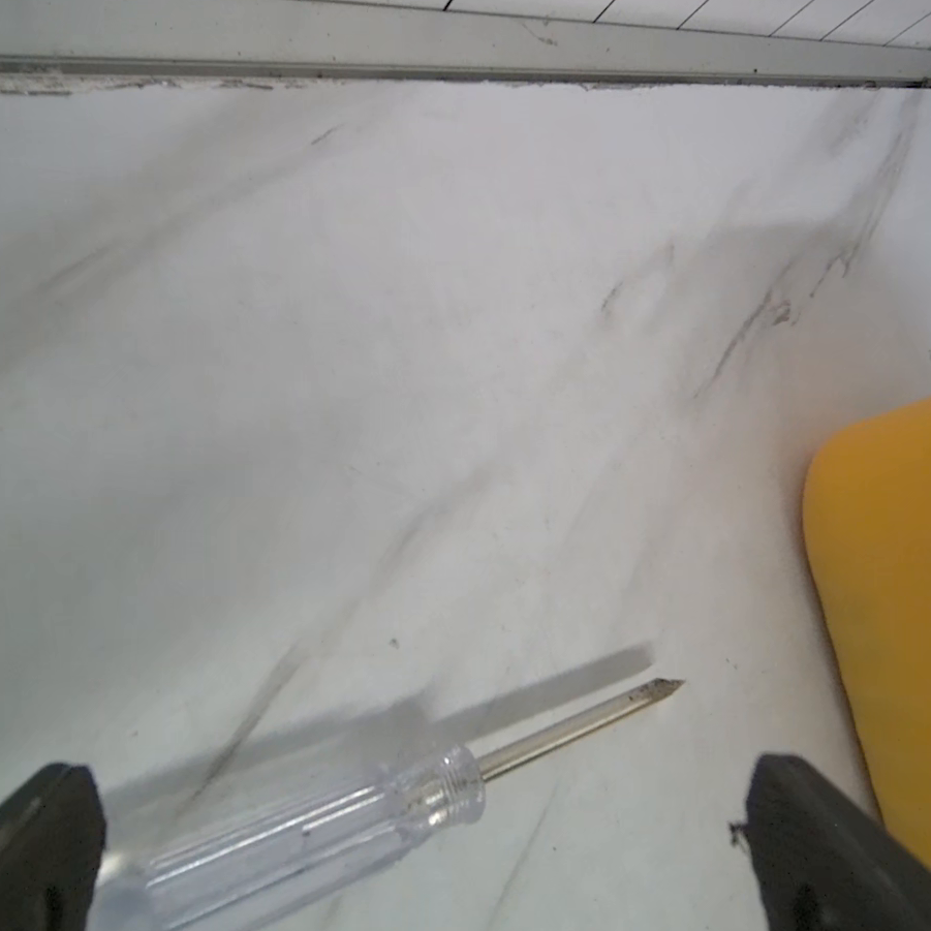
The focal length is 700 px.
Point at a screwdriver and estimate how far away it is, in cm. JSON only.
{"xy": [207, 891], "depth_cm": 12.6}
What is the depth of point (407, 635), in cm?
15.9
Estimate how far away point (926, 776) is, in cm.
19.6
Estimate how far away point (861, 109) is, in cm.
34.5
